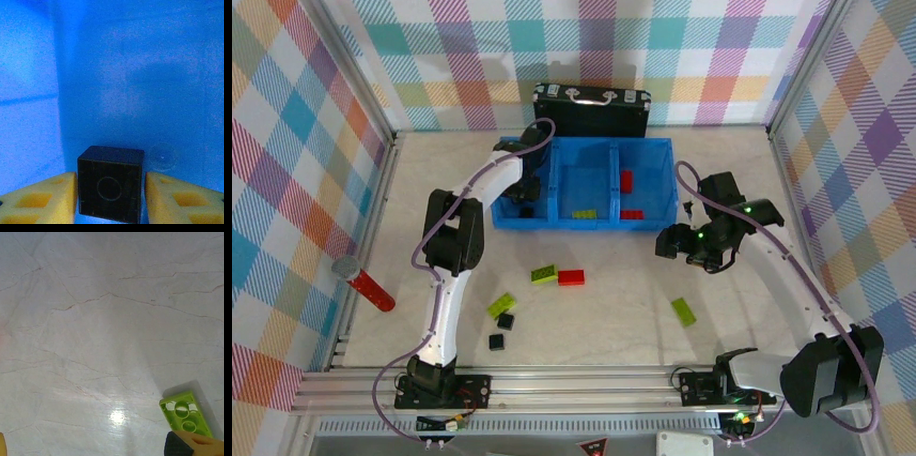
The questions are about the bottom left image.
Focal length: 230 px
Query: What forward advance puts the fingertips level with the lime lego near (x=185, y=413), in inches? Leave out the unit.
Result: 4.2
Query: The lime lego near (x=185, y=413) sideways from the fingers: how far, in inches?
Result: 3.8 to the right
